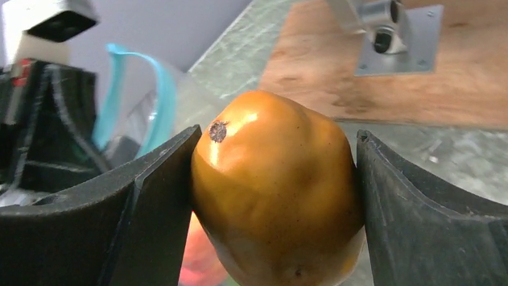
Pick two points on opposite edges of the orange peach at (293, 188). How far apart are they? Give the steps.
True size ≈ 5.6 cm
Opposite edges: (192, 192), (356, 186)
Size in pixels = √((356 − 192)² + (192 − 186)²) = 164 px
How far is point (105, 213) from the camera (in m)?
0.070
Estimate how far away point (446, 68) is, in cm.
38.6
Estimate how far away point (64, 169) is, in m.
0.270
